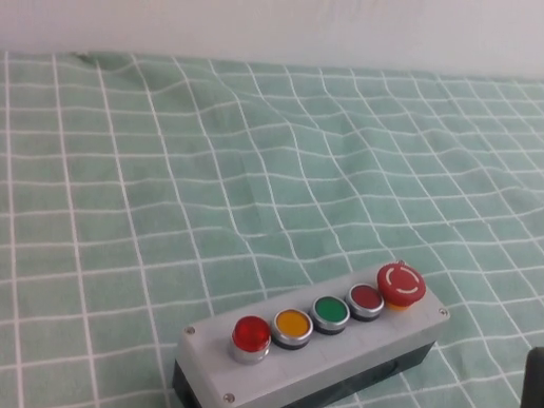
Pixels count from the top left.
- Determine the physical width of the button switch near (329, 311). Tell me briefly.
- Measured across, the button switch near (329, 311) comes to 2.7cm.
